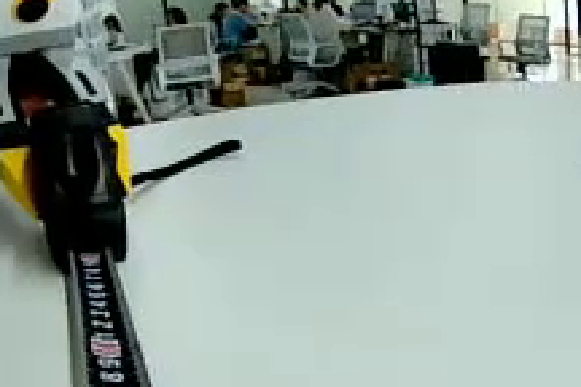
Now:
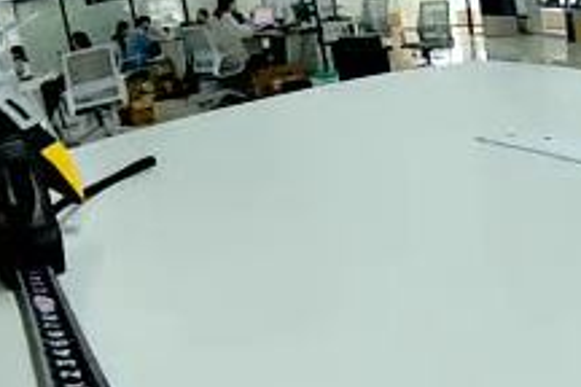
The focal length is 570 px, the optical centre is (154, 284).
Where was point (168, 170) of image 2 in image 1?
[250, 156]
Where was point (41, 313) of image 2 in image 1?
[88, 289]
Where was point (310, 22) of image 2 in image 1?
[409, 23]
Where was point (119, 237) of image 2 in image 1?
[190, 219]
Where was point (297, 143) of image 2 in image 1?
[390, 143]
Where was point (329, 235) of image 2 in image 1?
[420, 251]
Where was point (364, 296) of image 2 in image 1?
[455, 331]
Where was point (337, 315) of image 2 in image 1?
[423, 351]
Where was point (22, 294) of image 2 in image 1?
[70, 268]
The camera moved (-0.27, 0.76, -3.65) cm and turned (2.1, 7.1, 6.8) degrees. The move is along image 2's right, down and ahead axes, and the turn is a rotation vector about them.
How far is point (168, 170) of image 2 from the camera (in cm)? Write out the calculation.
In image 1: (250, 156)
Lens distortion: small
Corrected for the turn = (250, 156) rotated by (-2.1, -7.1, -6.8) degrees = (164, 173)
Disparity in x = 164 - 168 = -4 px, too small to triangulate
Depth ~ 52.5 cm
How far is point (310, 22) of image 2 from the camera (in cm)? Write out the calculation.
In image 1: (409, 23)
Lens distortion: too large to triangulate
Depth ~ 490.7 cm
